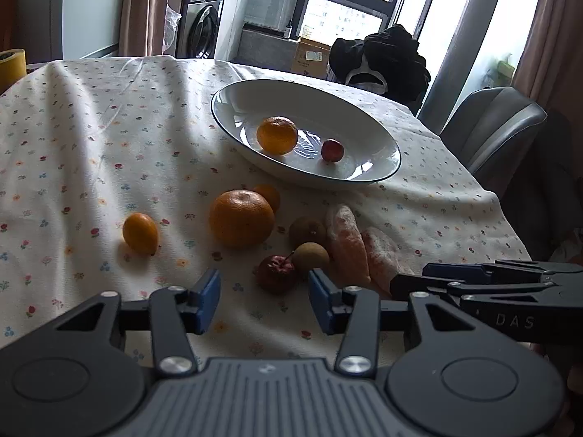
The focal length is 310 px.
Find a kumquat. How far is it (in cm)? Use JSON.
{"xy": [139, 233], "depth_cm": 18.3}
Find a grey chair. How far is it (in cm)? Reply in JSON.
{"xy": [492, 125], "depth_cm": 92.2}
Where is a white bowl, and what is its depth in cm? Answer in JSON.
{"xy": [368, 129], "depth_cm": 35.5}
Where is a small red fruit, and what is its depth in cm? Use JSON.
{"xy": [332, 149], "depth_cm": 30.7}
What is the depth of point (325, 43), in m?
2.360
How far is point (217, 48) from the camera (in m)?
2.090
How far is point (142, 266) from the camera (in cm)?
18.3
